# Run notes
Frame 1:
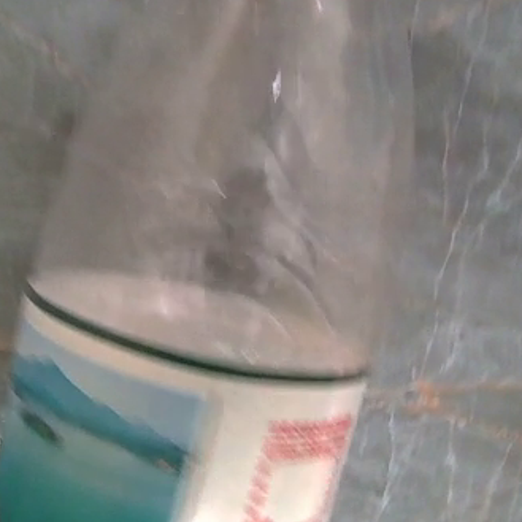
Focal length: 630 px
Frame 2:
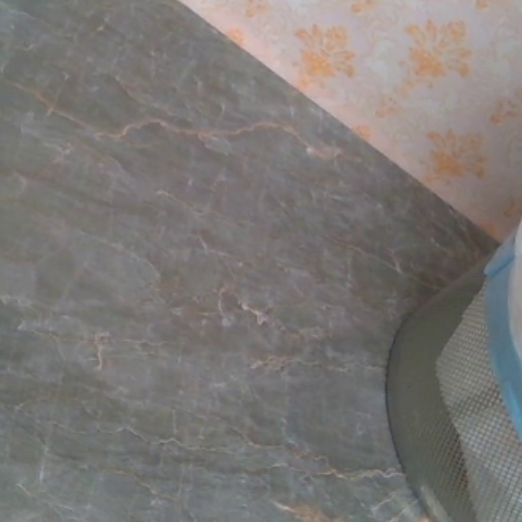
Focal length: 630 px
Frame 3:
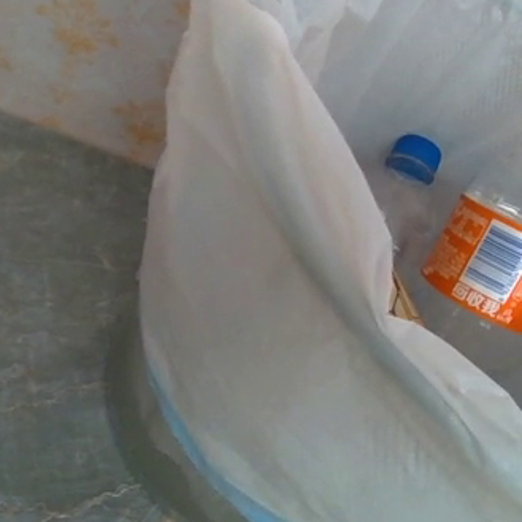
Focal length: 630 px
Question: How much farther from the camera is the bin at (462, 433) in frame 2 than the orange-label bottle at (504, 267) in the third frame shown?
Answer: 2.3 inches

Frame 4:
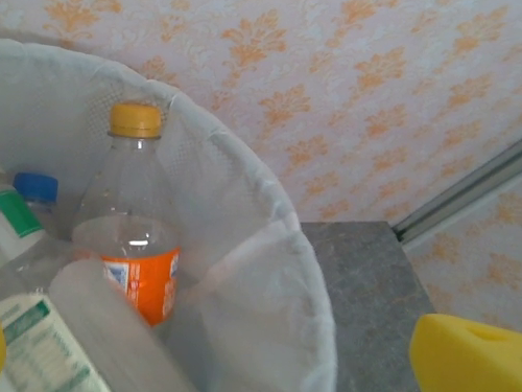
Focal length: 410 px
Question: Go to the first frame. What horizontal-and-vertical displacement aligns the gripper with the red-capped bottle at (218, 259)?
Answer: Left: 0.3 inches / up: 0.1 inches

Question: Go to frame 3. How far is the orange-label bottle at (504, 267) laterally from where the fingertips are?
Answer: Right: 4.8 inches

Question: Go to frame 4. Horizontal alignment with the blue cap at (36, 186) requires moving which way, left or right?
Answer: Left

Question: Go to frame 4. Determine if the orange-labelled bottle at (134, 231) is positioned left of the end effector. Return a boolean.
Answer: True

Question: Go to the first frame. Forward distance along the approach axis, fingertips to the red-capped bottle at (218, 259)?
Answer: Approximately 2.6 inches

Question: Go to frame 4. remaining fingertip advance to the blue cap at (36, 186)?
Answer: Approximately 6.9 inches

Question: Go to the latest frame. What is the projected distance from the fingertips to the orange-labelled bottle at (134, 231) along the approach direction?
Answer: Approximately 5.4 inches

